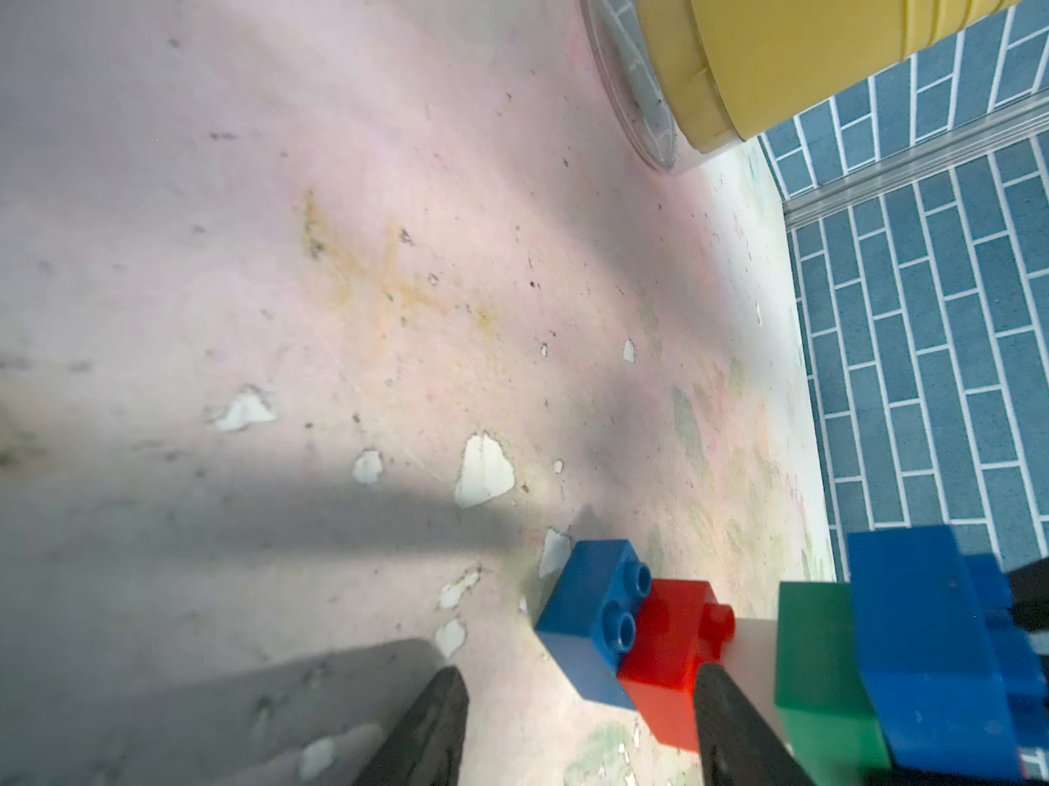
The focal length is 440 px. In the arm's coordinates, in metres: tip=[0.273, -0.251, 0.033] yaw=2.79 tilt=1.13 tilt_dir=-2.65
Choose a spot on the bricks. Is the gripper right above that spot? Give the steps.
Bricks: at (672, 646)
Where the gripper would land: (500, 657)
Offset right in the picture: about 0.030 m
Offset up in the picture: about 0.000 m
Picture right, in the arm's axes = (cos(yaw), sin(yaw)) = (cos(2.79), sin(2.79)) = (-0.939, 0.344)
Picture up, in the arm's axes = (-sin(yaw), cos(yaw)) = (-0.344, -0.939)
Move = offset right * picture right + offset up * picture up = 0.030 * (-0.939, 0.344) + 0.000 * (-0.344, -0.939) = (-0.028, 0.010) m
New position = tip + move = (0.273, -0.251) + (-0.028, 0.010) = (0.245, -0.241) m
Distance to move = sqrt((-0.028)^2 + 0.010^2) = 0.030 m
Lined up (within 0.02 m)? 0.030 >= 0.02, so no
